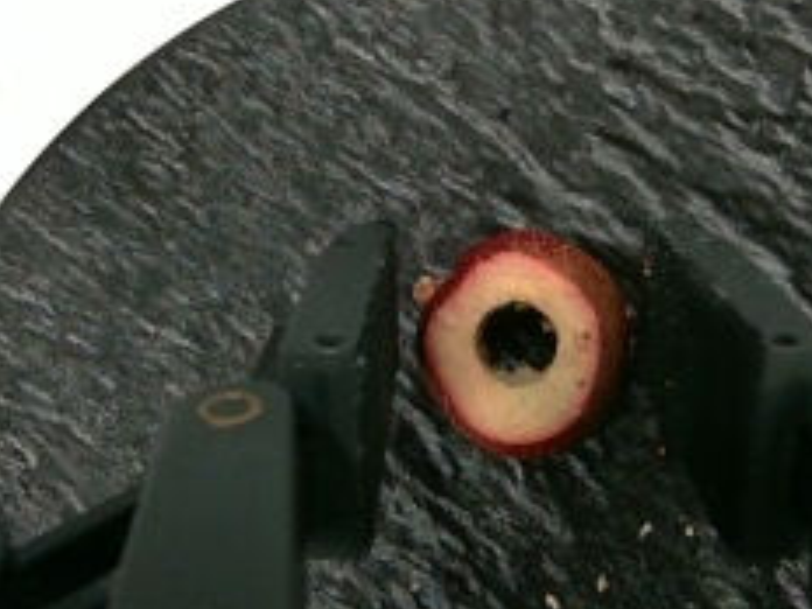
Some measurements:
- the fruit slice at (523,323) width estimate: 0.026 m
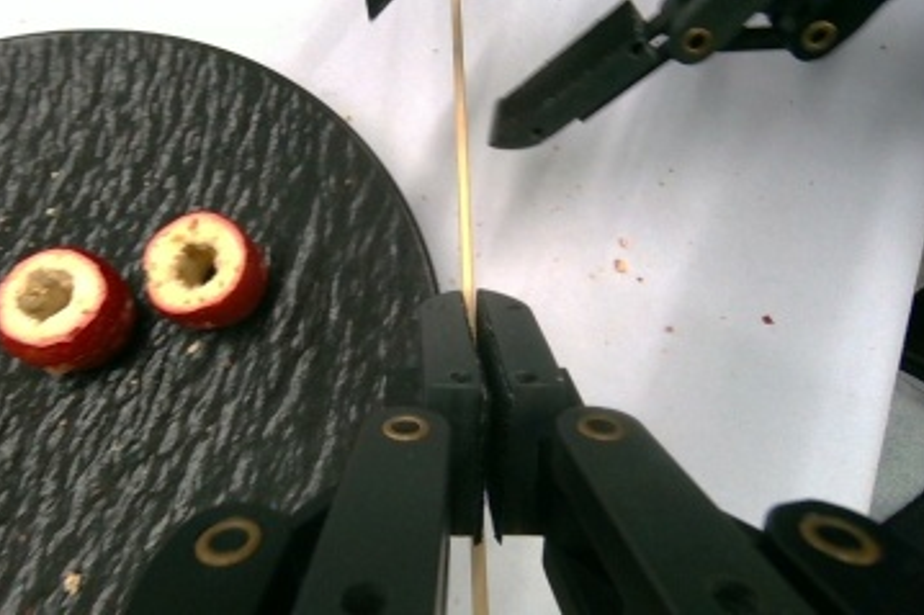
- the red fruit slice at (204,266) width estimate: 0.030 m
